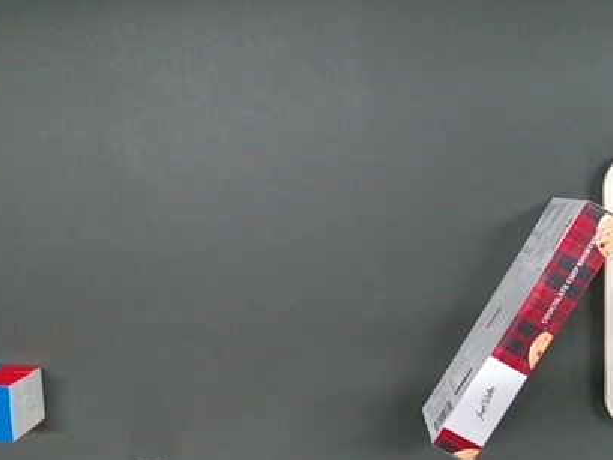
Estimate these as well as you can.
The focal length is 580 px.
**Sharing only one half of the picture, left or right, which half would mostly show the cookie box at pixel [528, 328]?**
right

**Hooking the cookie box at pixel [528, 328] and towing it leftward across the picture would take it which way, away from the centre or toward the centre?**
toward the centre

